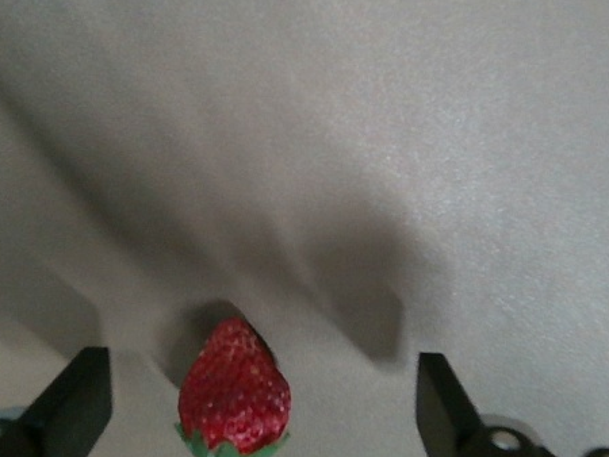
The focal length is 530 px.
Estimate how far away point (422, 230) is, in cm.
14.7
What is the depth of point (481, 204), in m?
0.145
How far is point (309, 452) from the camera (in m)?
0.165
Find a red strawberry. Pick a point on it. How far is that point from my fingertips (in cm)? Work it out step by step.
Where the fingertips would meet: pixel (265, 382), depth ≈ 16.4 cm
Red strawberry: pixel (236, 394), depth ≈ 13.0 cm
Forward = object depth − fingertip depth = 13.0 − 16.4 = -3.4 cm
Right of the fingertips ≈ -0.5 cm
Down from the fingertips ≈ -1.0 cm
Straight-line distance = √(forward² + right² + down²) = √((-3.4)² + (-0.5)² + (-1.0)²) = 3.6 cm
